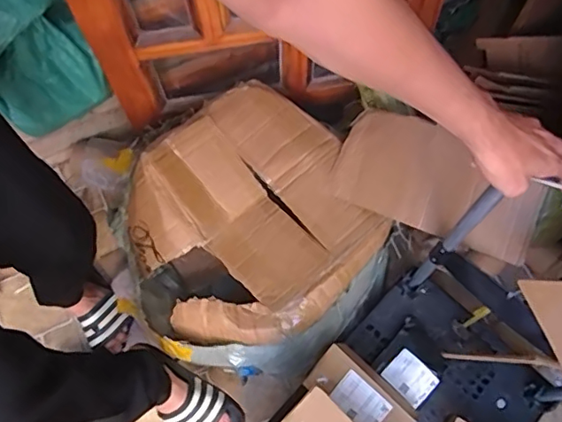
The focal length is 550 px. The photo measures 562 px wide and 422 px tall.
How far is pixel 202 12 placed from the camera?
1061 mm

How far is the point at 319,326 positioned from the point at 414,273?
239 mm

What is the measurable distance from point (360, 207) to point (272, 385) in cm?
46.7

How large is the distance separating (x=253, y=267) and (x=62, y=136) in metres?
0.646

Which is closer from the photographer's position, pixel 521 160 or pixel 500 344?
pixel 521 160

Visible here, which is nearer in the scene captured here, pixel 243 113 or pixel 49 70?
pixel 49 70

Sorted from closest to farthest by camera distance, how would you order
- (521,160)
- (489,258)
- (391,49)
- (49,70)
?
(391,49)
(521,160)
(489,258)
(49,70)

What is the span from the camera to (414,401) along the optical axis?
1104 millimetres

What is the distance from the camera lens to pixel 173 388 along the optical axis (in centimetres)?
106.0

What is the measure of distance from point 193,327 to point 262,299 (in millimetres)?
151

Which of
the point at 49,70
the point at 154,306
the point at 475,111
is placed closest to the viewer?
the point at 475,111

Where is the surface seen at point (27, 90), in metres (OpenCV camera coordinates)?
(-0.497, -0.235, 1.089)

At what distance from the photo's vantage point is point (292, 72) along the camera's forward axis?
1305 millimetres

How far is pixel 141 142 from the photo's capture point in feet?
4.259

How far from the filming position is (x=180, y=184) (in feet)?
3.757

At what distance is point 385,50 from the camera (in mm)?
432

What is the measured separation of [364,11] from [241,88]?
2.845 ft

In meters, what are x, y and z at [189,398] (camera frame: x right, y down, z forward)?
(-0.180, 0.371, 1.093)

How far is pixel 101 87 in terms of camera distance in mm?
1152

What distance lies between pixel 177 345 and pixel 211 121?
1.543 feet

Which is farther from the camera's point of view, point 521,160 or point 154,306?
point 154,306

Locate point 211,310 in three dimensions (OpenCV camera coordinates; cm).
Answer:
(-14.0, 19.9, 110.3)

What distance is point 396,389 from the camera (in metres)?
1.098
